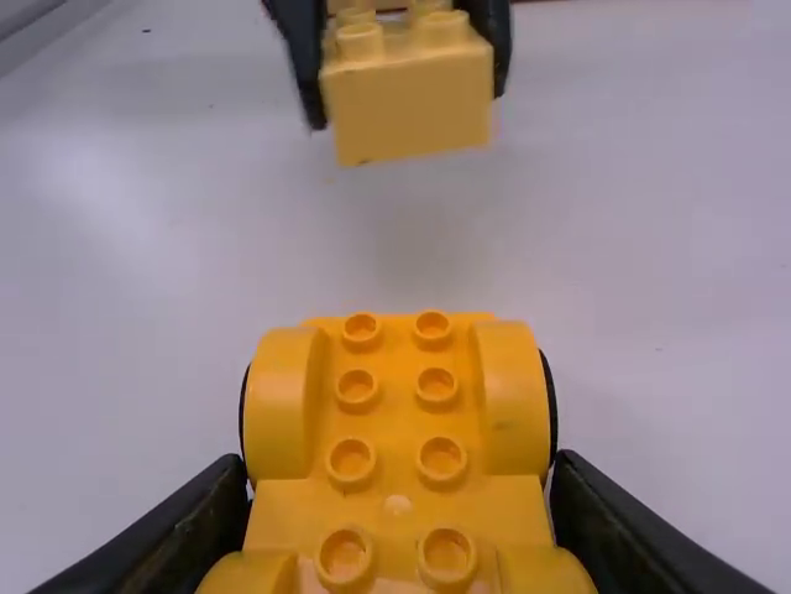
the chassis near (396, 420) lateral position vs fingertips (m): left 0.001
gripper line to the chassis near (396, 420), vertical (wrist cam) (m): up 0.013
